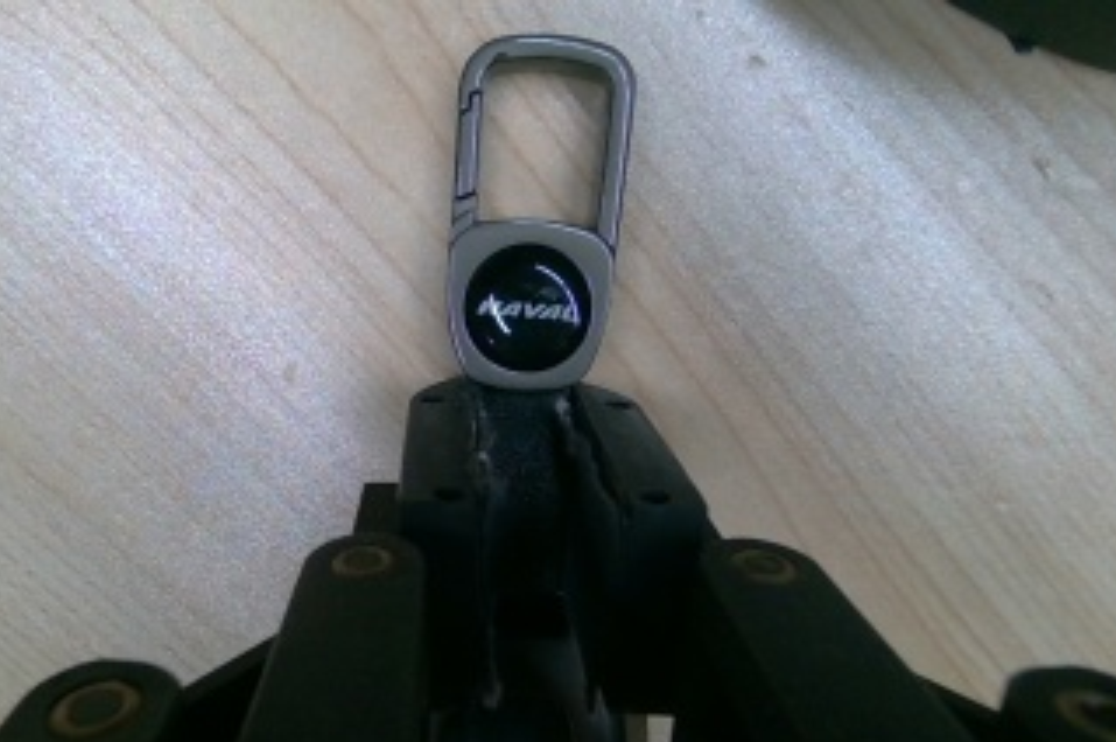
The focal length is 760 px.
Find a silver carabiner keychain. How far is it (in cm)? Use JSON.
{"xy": [530, 264], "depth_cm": 7.8}
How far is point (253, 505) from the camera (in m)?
0.111
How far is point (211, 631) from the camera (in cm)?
11.6
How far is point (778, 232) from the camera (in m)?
0.100
